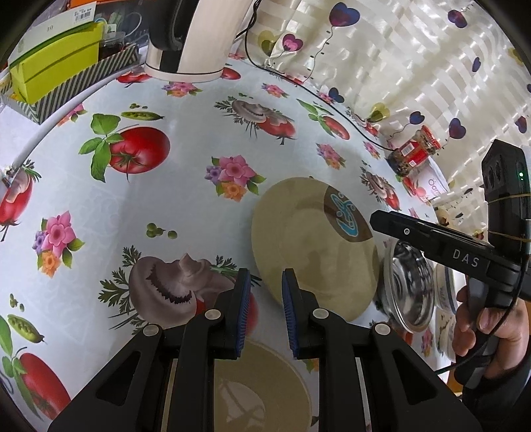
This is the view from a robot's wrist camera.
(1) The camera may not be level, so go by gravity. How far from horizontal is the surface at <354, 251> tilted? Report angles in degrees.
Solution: Around 16 degrees
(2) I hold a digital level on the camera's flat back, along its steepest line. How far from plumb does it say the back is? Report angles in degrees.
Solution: Around 53 degrees
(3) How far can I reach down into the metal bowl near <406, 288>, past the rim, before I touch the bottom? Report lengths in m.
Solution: Around 0.039 metres
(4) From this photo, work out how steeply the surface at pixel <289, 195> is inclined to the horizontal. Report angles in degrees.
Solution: Around 16 degrees
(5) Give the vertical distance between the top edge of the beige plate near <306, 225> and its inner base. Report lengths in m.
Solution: Around 0.013 metres
